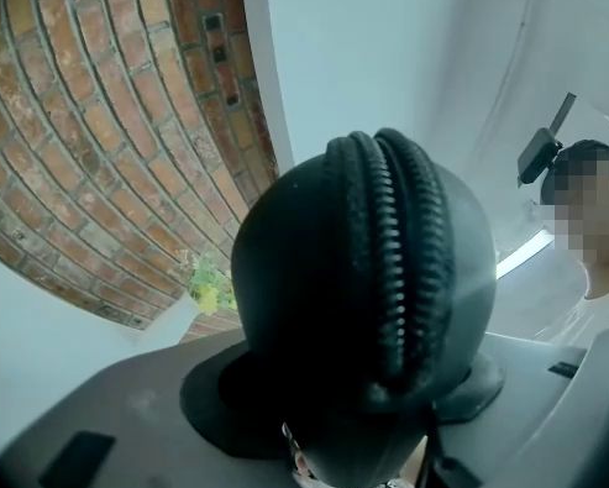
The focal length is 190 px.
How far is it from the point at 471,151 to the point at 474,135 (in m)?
0.174

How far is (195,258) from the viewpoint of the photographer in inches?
18.55

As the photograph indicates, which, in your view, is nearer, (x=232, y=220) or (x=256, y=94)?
(x=256, y=94)

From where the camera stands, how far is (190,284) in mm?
469

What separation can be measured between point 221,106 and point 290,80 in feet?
0.613

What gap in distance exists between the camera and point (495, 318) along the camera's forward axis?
2026 mm

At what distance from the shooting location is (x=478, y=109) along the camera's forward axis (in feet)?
2.983

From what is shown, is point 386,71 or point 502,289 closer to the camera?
point 386,71

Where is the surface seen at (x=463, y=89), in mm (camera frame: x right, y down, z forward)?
(1267, -1292, 889)

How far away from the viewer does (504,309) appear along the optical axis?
202.1 cm

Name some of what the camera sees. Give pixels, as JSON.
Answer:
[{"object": "case", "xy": [362, 286]}]

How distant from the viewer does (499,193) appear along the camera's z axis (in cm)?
123.9

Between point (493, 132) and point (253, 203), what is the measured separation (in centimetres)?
199.2

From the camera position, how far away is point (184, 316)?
471 mm

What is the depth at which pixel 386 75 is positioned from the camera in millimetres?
502

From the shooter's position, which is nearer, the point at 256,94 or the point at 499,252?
the point at 256,94

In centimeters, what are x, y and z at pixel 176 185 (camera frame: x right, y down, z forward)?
(-33.4, -14.1, 43.5)

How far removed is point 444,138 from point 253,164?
6.183 feet
